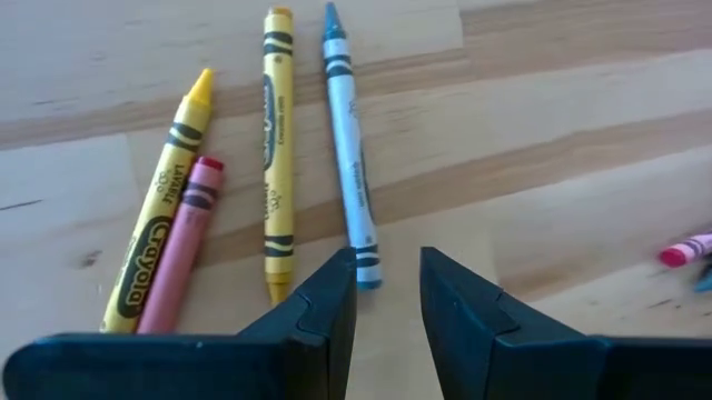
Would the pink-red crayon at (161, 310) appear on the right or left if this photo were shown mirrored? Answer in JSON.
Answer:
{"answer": "right"}
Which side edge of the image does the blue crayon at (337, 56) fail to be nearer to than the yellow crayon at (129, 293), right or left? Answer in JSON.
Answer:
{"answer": "left"}
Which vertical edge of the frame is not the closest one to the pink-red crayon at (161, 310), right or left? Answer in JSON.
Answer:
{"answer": "right"}
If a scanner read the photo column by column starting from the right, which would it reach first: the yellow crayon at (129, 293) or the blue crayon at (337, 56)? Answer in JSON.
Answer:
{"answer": "the blue crayon"}
